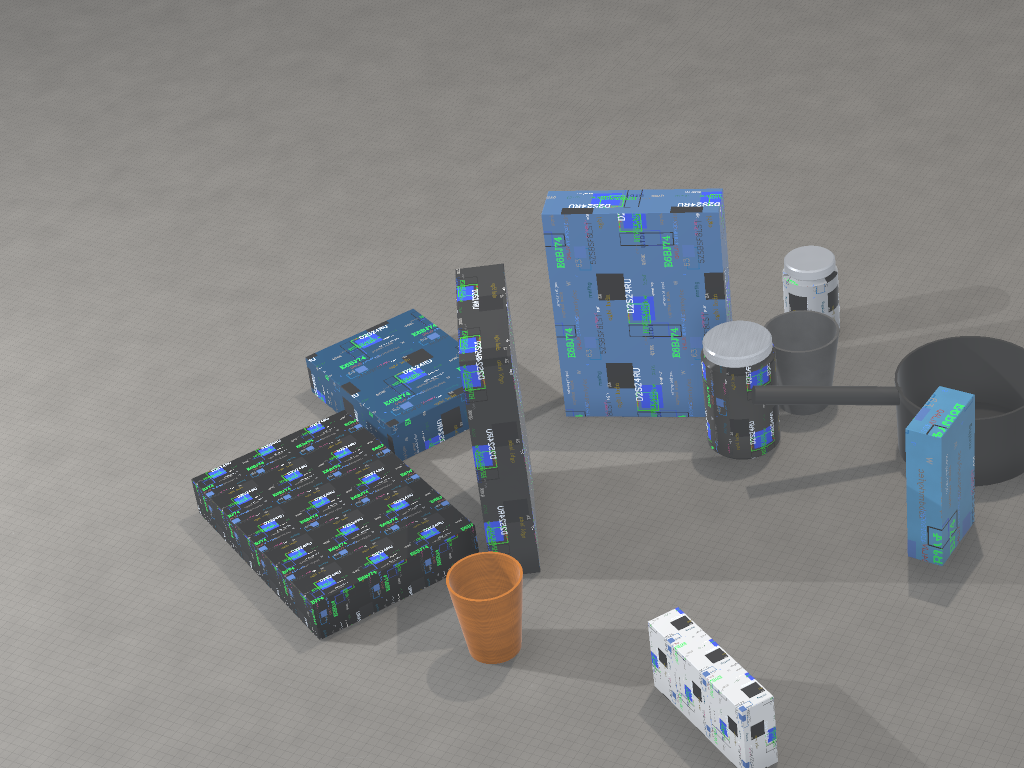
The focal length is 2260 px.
Prompt: Could you work out the distance between the box near (713, 691) and pixel (727, 751) (cm)? Tell me briefly.
Response: Approximately 7 centimetres.

Prompt: The jar near (811, 281) nearer to the lens than the box near (713, 691)? Return a boolean.
Response: false

Prompt: please estimate depth for the cup near (488, 604)
Report lengths in cm. Tell me briefly.
Response: Roughly 236 centimetres.

Prompt: Roughly how far is the pot near (948, 368) from the cup near (488, 604) in the actual scene (cm)? Tell me briefly.
Response: Straight line: 68 centimetres.

Prompt: Next, the distance between pixel (944, 365) and the jar near (811, 281). Report lengths in cm. Tell me briefly.
Response: Around 21 centimetres, point to point.

